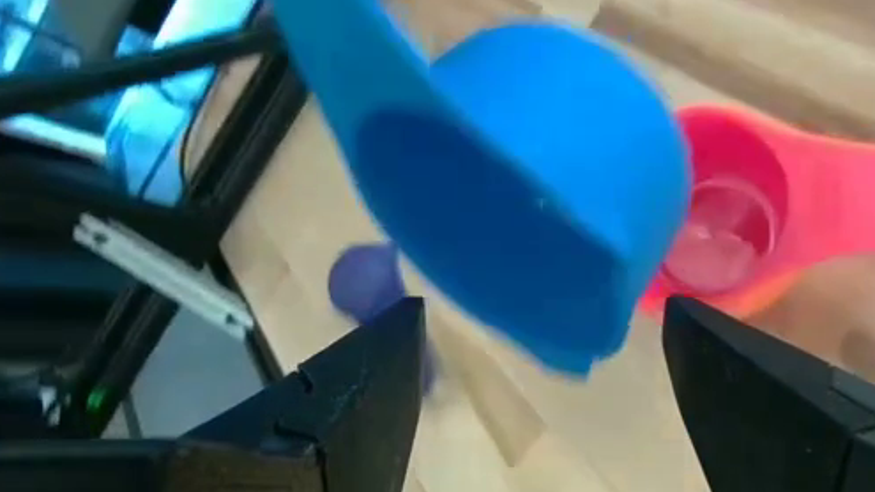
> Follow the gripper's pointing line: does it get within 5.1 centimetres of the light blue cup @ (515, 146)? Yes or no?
Yes
